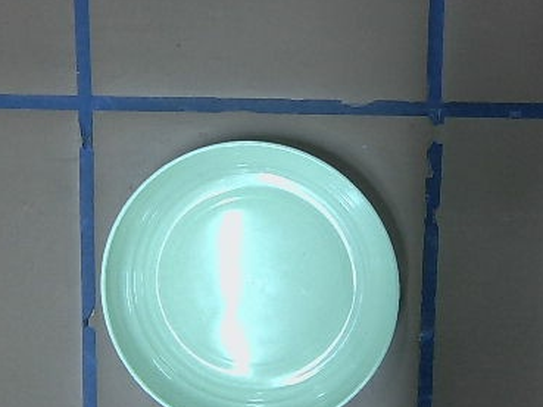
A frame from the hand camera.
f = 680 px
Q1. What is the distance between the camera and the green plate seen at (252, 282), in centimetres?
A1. Around 48.3 cm.

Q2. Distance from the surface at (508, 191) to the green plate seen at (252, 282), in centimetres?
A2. Around 18.8 cm.

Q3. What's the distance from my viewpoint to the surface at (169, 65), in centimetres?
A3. Around 47.5 cm.

